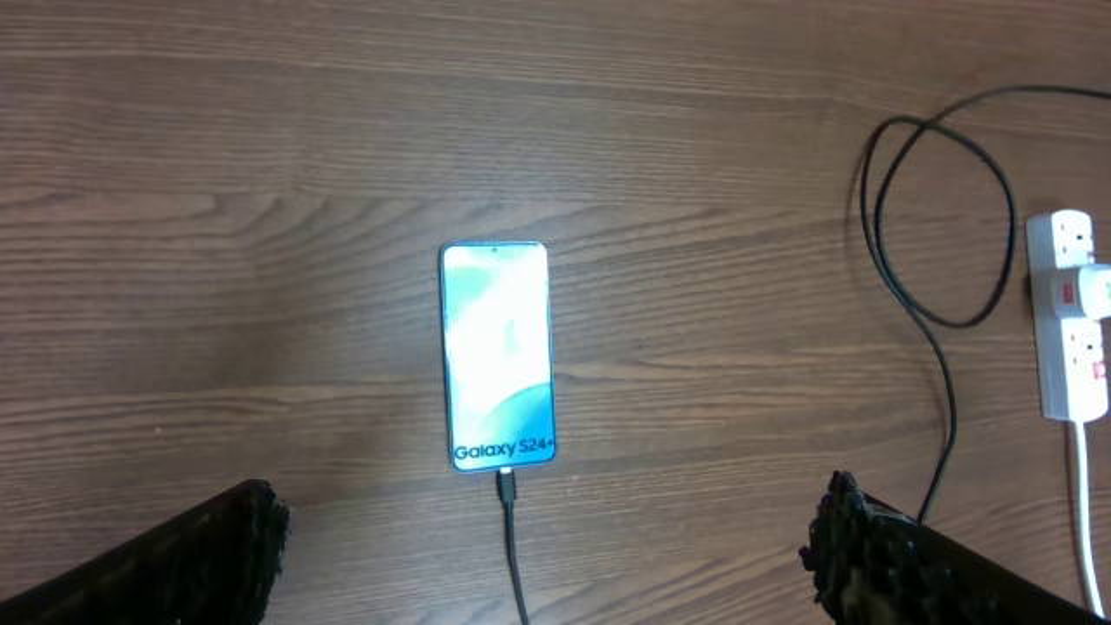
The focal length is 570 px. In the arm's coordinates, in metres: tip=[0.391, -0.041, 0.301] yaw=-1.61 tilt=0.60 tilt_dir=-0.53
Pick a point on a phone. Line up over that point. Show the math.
Phone: at (492, 271)
Spot straight below the gripper: (419, 388)
Error right in the picture ≈ 0.048 m
Error up in the picture ≈ 0.082 m
Picture right, in the arm's axes = (cos(yaw), sin(yaw)) = (cos(-1.61), sin(-1.61)) = (-0.039, -0.999)
Picture up, in the arm's axes = (-sin(yaw), cos(yaw)) = (0.999, -0.039)
Move = error right × picture right + error up × picture up = 0.048 × (-0.039, -0.999) + 0.082 × (0.999, -0.039) = (0.080, -0.051) m
Target = tip + move = (0.391, -0.041) + (0.080, -0.051) = (0.471, -0.092) m
Length of the move = √(0.080² + (-0.051)²) = 0.095 m
Lined up to begin with (within 0.02 m)? 0.095 ≥ 0.02, so no
